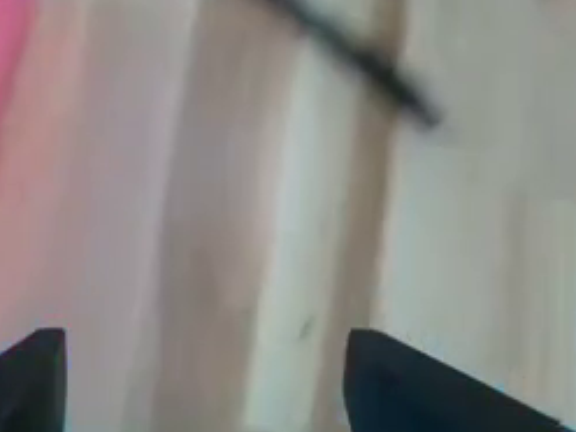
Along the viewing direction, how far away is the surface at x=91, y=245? approx. 28.2 cm
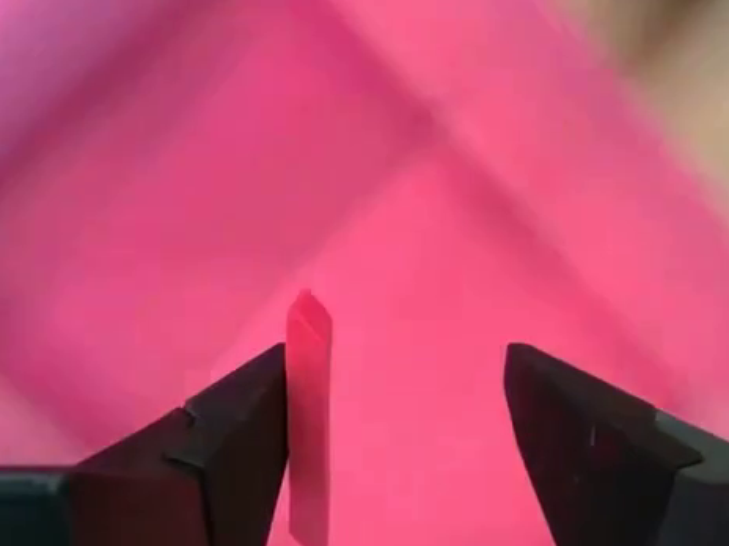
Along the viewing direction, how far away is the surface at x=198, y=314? approx. 16.8 cm
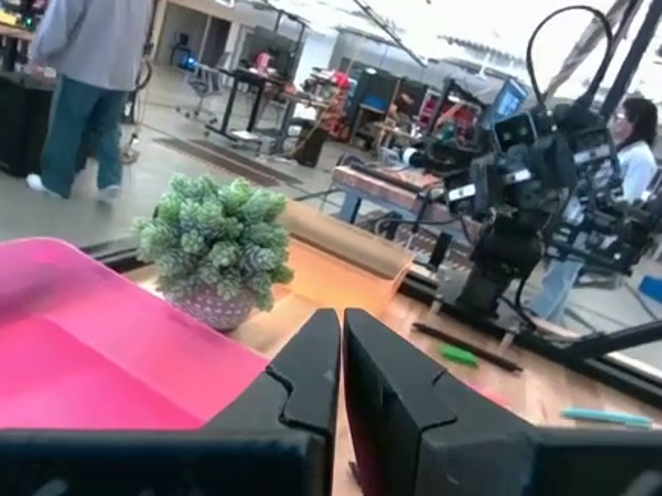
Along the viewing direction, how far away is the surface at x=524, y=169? approx. 56.1 cm
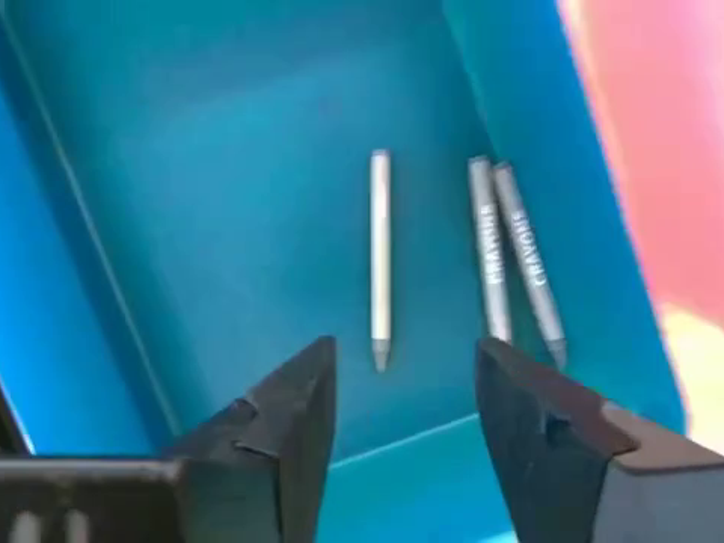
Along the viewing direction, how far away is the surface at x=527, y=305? approx. 20.5 cm
